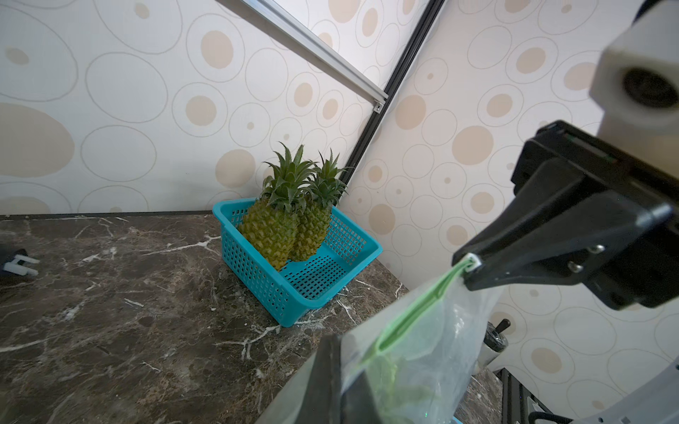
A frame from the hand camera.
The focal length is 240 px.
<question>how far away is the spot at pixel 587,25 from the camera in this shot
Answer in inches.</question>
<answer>21.3</answer>
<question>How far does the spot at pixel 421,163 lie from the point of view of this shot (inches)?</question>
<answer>30.4</answer>
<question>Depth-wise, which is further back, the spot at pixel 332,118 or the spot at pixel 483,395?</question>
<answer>spot at pixel 332,118</answer>
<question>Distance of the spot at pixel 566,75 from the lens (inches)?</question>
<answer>22.2</answer>
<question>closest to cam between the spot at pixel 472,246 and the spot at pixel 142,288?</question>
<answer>spot at pixel 472,246</answer>
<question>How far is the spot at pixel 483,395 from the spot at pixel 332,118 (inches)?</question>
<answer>30.2</answer>
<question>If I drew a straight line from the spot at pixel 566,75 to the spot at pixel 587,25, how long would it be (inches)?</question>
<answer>4.0</answer>
